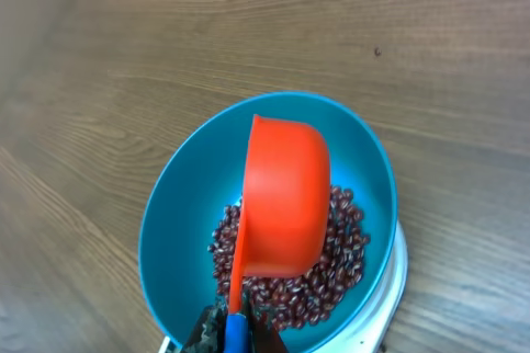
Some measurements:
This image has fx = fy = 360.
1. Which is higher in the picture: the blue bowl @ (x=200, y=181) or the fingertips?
the blue bowl @ (x=200, y=181)
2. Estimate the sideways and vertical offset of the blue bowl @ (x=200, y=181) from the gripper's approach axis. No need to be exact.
36 mm to the left and 34 mm down
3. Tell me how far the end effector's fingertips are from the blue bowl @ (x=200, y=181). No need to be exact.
192 mm
